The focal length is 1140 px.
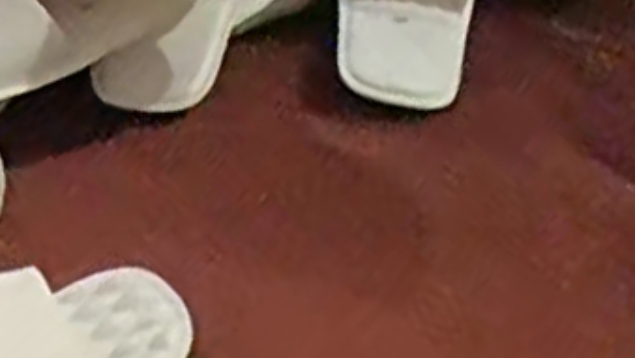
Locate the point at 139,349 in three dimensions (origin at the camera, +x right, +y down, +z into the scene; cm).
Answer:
(-8.1, 7.8, 53.4)

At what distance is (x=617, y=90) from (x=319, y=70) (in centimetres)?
18.8

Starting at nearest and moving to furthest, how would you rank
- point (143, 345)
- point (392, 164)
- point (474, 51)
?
point (143, 345), point (392, 164), point (474, 51)

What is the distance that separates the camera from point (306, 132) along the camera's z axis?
2.295 ft

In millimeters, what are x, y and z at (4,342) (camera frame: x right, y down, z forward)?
(-138, 72, 520)

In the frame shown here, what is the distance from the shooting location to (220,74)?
0.737 metres

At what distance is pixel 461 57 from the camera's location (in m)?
0.746

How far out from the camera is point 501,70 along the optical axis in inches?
28.84

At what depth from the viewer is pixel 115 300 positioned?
22.52 inches

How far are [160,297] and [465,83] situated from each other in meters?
0.265

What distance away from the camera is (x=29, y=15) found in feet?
2.179

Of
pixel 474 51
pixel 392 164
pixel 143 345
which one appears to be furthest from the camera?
pixel 474 51

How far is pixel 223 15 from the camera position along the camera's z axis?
72.6 centimetres

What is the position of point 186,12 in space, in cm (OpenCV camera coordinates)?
(-8.2, -10.5, 72.5)

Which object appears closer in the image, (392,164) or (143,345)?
(143,345)

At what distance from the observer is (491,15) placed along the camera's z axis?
772 mm

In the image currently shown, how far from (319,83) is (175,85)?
0.296ft

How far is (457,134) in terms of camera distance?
0.690 metres

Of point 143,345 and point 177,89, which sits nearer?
point 143,345

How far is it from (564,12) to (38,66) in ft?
1.132

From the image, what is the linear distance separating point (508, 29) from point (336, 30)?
0.118m

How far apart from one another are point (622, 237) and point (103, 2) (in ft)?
1.149
